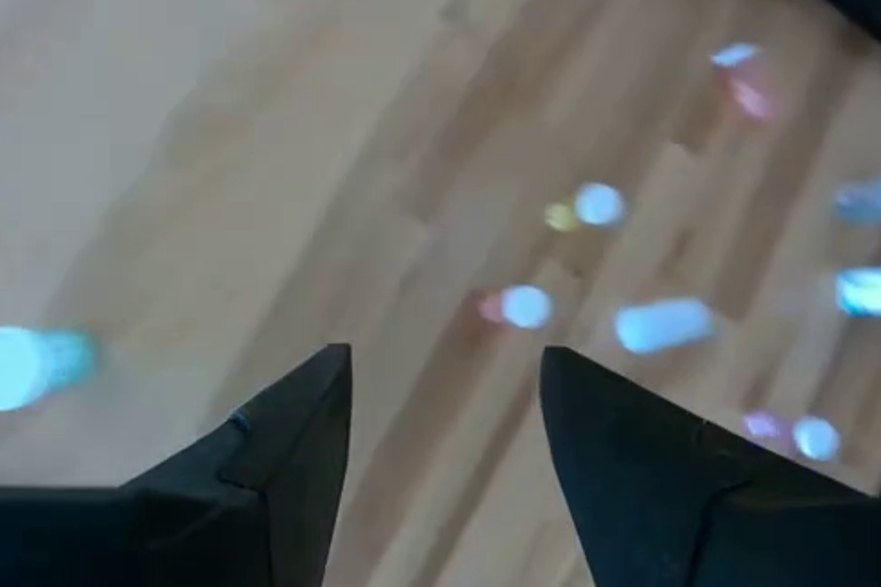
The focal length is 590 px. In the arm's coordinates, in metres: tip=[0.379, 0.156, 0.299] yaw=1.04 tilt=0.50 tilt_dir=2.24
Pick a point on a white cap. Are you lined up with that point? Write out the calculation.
White cap: at (0, 368)
Spot straight below the gripper: (332, 349)
Gap right in the picture: about -0.120 m
Gap up in the picture: about -0.003 m
Picture right, in the arm's axes = (cos(yaw), sin(yaw)) = (cos(1.04), sin(1.04)) = (0.506, 0.862)
Picture up, in the arm's axes = (-sin(yaw), cos(yaw)) = (-0.862, 0.506)
Move = gap right * picture right + gap up * picture up = -0.120 * (0.506, 0.862) + (-0.003) * (-0.862, 0.506) = (-0.058, -0.105) m
Goal = tip + move = (0.379, 0.156) + (-0.058, -0.105) = (0.321, 0.051) m
Length of the move = sqrt((-0.058)^2 + (-0.105)^2) = 0.120 m
Lined up (within 0.02 m)? 0.120 >= 0.02, so no
